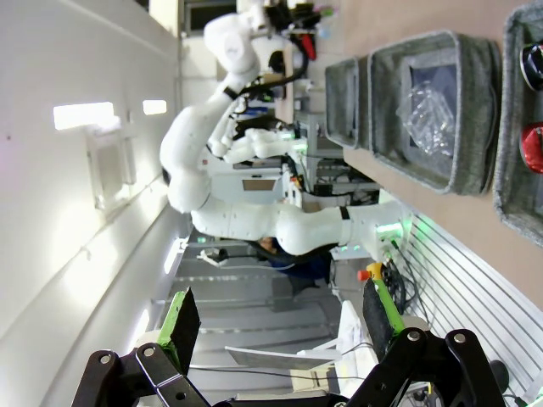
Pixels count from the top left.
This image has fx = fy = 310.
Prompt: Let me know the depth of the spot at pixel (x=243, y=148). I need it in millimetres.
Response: Depth: 2286 mm.

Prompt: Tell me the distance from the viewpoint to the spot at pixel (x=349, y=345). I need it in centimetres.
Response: Around 103.3 cm.

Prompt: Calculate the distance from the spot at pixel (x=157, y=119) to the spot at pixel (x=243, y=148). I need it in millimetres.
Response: Approximately 2207 mm.

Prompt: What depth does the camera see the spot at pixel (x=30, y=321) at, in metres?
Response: I'd estimate 1.452 m.

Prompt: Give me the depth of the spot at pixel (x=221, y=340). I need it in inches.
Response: 141.8 in, roughly.

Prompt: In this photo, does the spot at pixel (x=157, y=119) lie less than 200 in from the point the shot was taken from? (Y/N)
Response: Y

